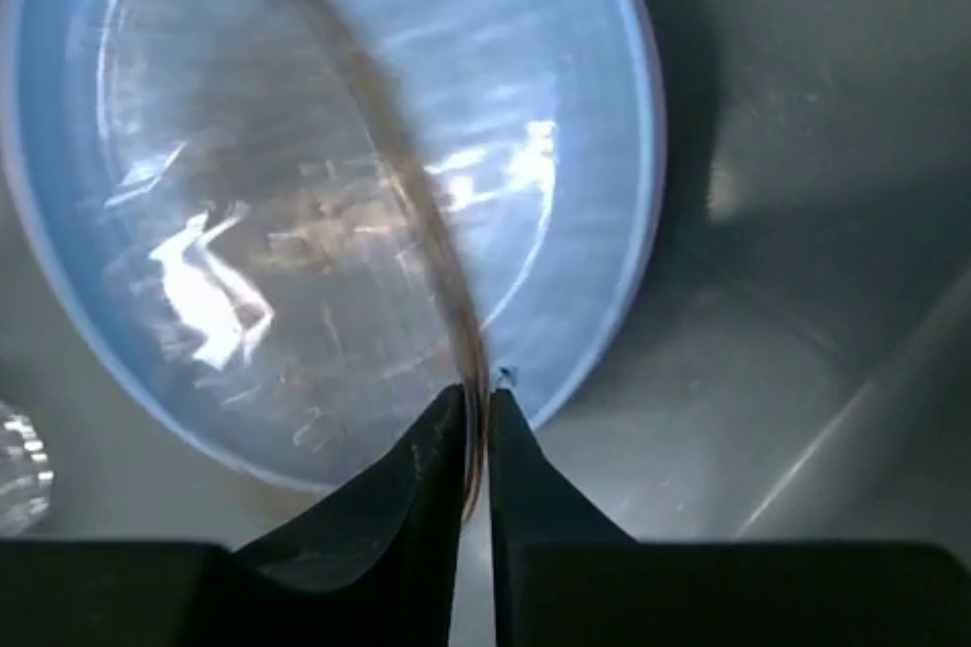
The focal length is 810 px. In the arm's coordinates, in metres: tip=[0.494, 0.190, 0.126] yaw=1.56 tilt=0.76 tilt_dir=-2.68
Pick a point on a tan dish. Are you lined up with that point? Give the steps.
Tan dish: pixel (293, 234)
Going straight down, the gripper lands at: (587, 328)
Error right in the picture ≈ -0.091 m
Error up in the picture ≈ 0.019 m
Picture right, in the arm's axes = (cos(yaw), sin(yaw)) = (cos(1.56), sin(1.56)) = (0.011, 1.000)
Picture up, in the arm's axes = (-sin(yaw), cos(yaw)) = (-1.000, 0.011)
Move = error right × picture right + error up × picture up = -0.091 × (0.011, 1.000) + 0.019 × (-1.000, 0.011) = (-0.020, -0.091) m
New position = tip + move = (0.494, 0.190) + (-0.020, -0.091) = (0.474, 0.099) m
Distance to move = √((-0.020)² + (-0.091)²) = 0.093 m
Lined up (within 0.02 m)? 0.093 ≥ 0.02, so no
